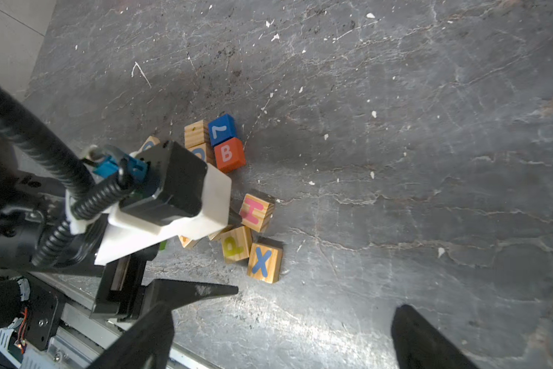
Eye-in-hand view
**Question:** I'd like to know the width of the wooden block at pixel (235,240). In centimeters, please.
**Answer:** 3.3

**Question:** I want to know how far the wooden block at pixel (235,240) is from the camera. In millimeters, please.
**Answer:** 263

